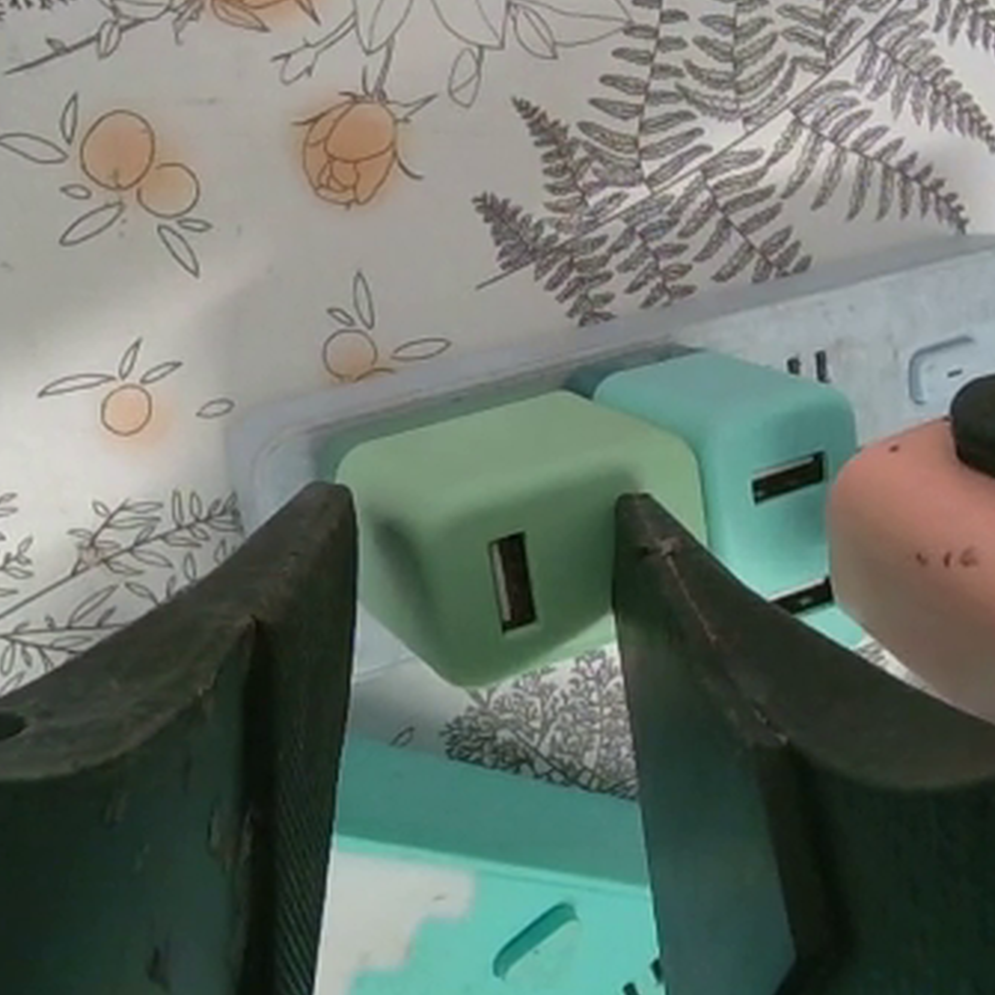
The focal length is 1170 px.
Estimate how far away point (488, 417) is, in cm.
16.2
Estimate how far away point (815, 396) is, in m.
0.158
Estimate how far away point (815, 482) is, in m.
0.159
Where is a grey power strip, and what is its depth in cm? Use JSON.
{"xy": [919, 319], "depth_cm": 22.2}
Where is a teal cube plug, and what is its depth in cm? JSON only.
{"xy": [485, 512], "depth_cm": 14.1}
